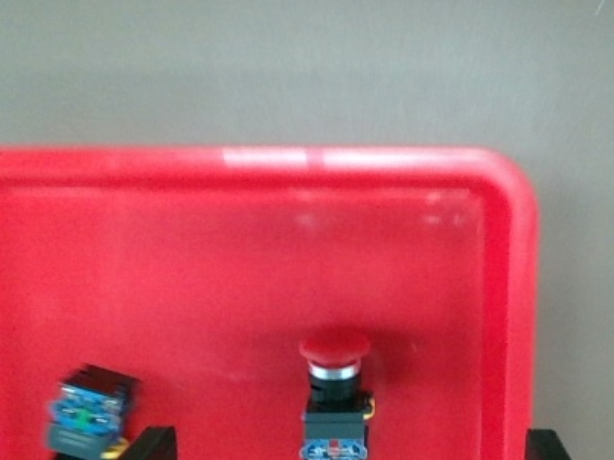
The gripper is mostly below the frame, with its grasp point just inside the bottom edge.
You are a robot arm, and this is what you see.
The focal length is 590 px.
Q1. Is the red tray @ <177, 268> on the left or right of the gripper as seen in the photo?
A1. left

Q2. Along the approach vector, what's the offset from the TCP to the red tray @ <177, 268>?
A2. 17.5cm

